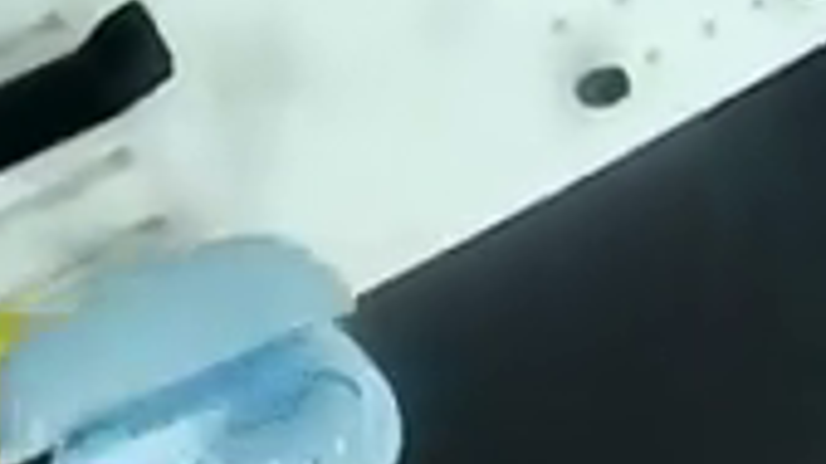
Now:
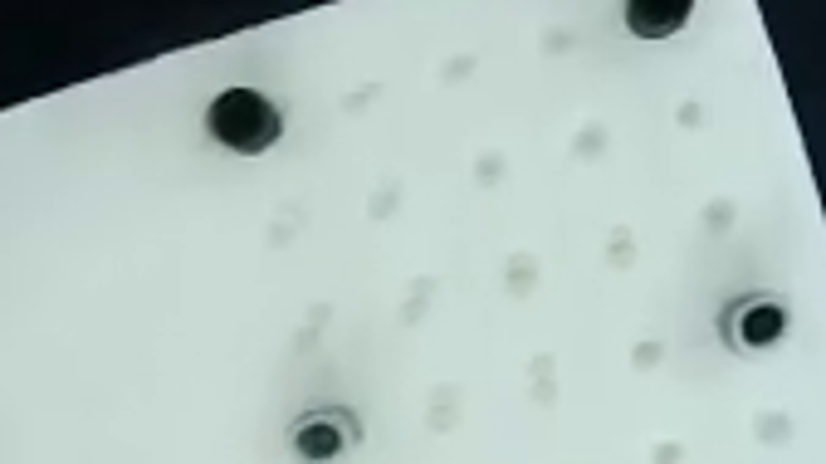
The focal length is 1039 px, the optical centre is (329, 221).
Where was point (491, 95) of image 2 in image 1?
out of view
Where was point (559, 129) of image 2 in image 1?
out of view
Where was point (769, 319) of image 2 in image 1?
out of view
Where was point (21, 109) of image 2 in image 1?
out of view
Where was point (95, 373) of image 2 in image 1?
out of view
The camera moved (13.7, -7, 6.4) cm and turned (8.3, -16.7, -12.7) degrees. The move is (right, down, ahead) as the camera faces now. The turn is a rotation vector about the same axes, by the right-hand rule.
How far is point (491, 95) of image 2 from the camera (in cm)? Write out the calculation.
In image 1: out of view, so can't triangulate
Estimated depth ≈ 18.9 cm
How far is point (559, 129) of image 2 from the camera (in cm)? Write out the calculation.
In image 1: out of view, so can't triangulate
Estimated depth ≈ 18.6 cm
